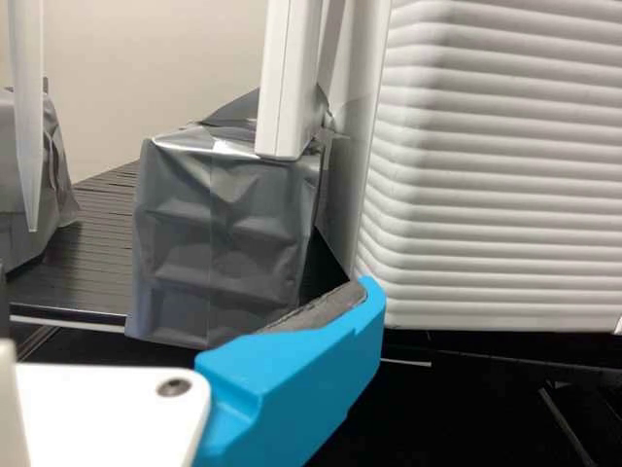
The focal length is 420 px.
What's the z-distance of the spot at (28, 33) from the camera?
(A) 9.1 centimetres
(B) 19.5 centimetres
B
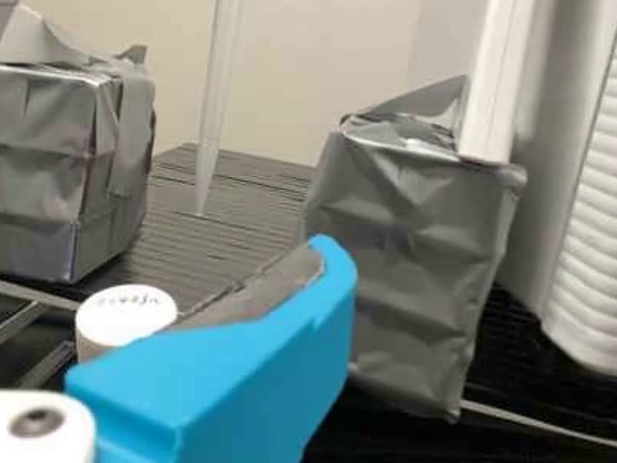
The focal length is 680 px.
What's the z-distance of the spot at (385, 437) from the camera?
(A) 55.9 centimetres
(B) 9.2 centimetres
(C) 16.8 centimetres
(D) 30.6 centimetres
A
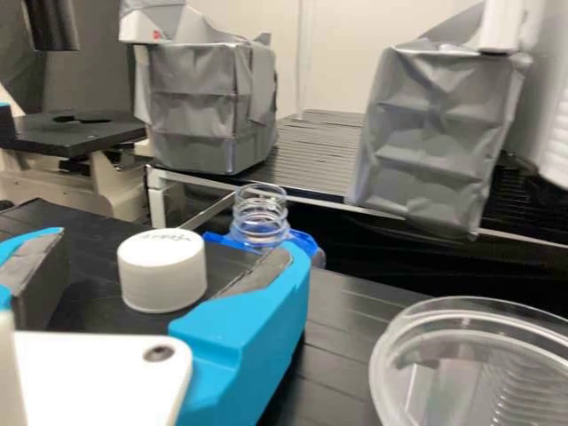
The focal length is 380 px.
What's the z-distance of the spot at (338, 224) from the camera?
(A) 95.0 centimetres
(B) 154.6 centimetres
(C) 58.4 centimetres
C
